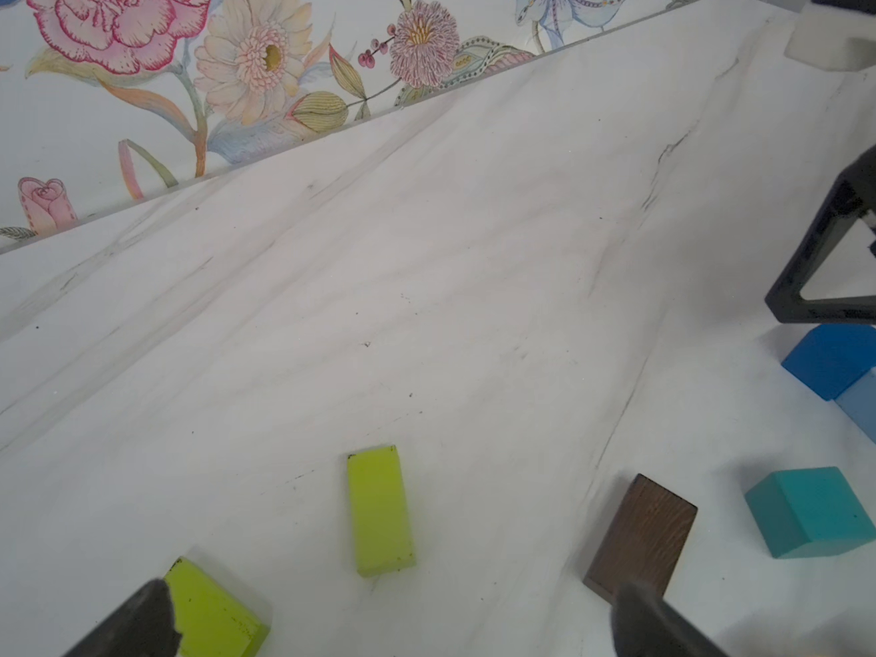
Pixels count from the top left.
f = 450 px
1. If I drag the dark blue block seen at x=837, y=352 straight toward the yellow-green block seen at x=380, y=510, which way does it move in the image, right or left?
Left
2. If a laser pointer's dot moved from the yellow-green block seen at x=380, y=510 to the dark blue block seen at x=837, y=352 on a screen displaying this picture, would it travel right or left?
Right
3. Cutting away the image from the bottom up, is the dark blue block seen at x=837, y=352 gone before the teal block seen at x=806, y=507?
No
